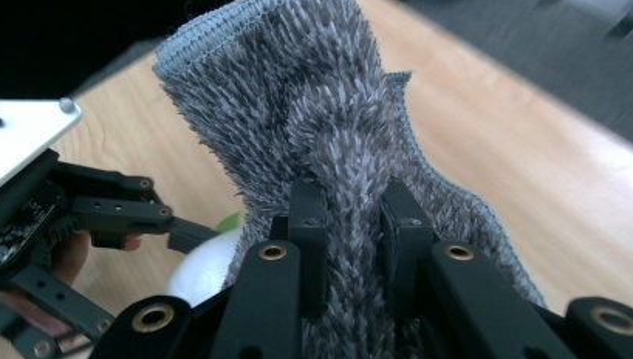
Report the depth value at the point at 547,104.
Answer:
The point at 547,104 sits about 30.6 cm away.
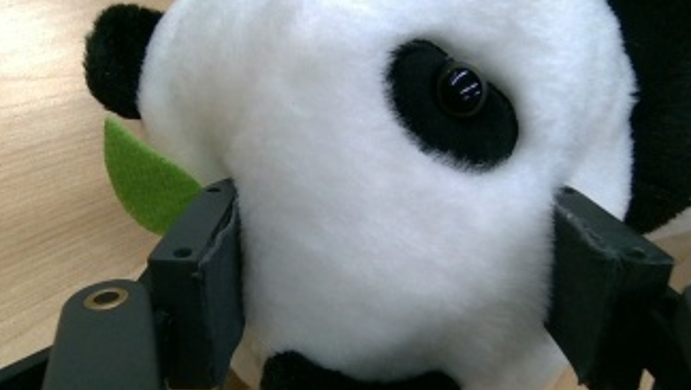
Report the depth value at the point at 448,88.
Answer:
The point at 448,88 sits about 7.5 cm away.
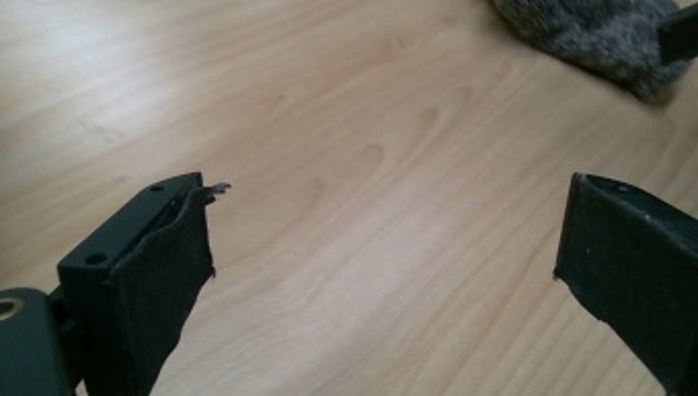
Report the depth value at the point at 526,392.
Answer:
The point at 526,392 sits about 17.7 cm away.
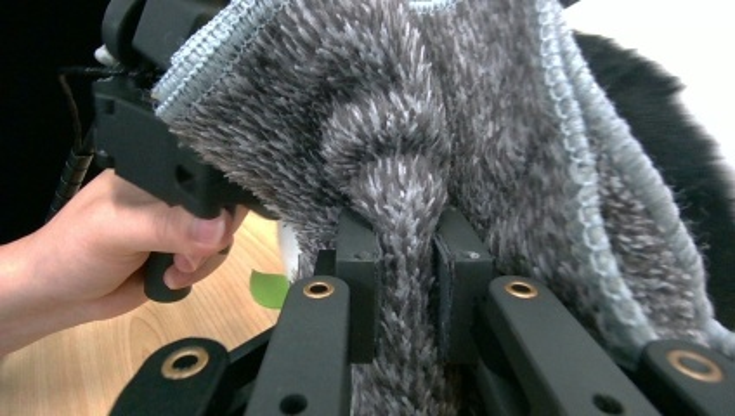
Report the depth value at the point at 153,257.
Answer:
The point at 153,257 sits about 18.4 cm away.
